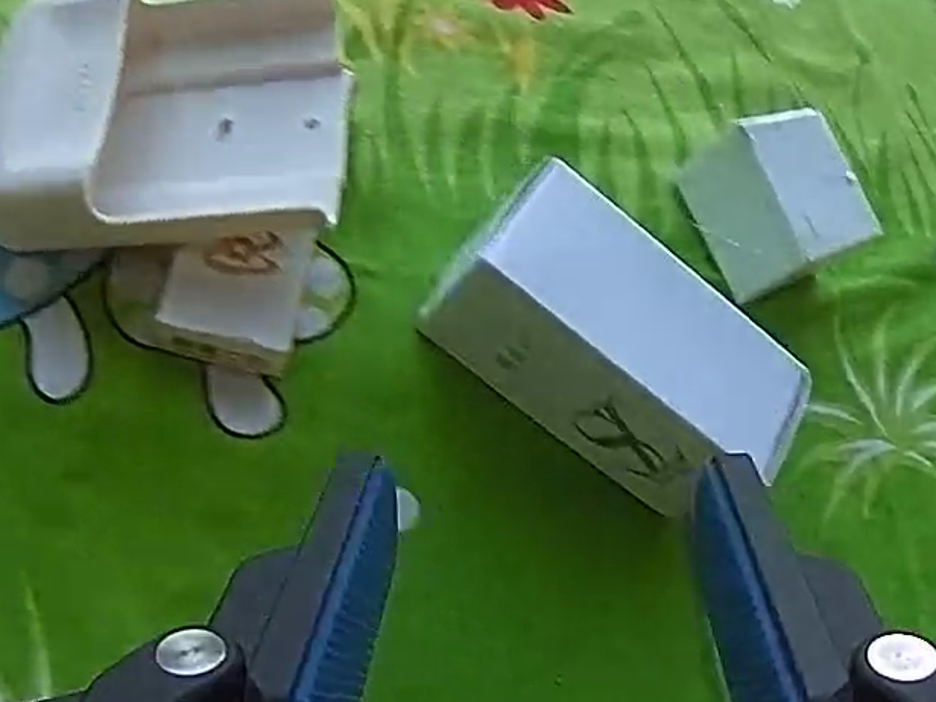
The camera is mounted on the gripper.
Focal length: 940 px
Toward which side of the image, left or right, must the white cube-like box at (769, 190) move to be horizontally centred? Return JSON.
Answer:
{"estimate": "left"}
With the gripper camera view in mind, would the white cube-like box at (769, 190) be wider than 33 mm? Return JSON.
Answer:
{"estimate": true}
